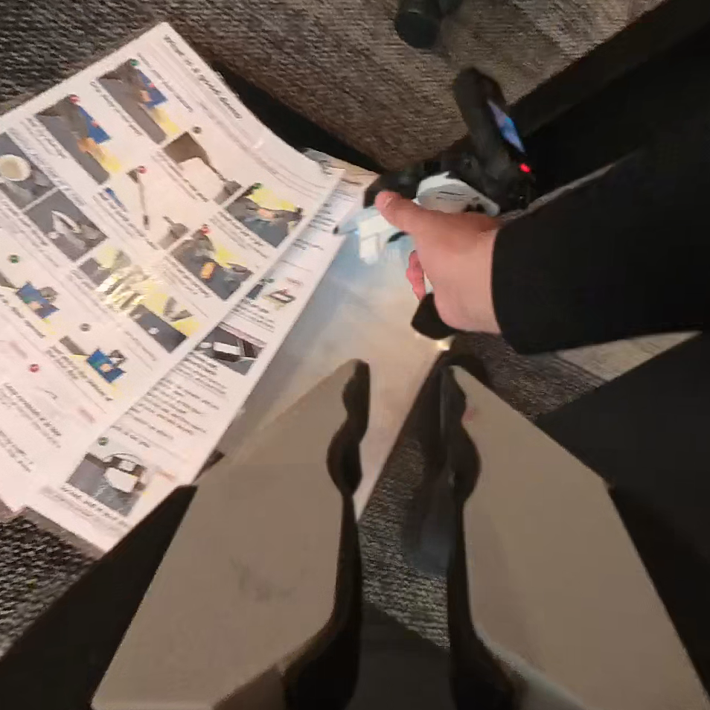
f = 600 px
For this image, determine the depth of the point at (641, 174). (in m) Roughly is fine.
0.31 meters, roughly.
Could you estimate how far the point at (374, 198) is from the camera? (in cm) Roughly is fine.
That's 54 centimeters.
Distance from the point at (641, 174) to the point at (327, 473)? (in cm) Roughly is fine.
Looks like 28 centimeters.
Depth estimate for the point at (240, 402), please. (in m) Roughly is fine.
Maybe 0.60 meters.
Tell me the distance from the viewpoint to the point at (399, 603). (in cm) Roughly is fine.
I'd estimate 74 centimeters.
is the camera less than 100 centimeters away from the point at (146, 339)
Yes
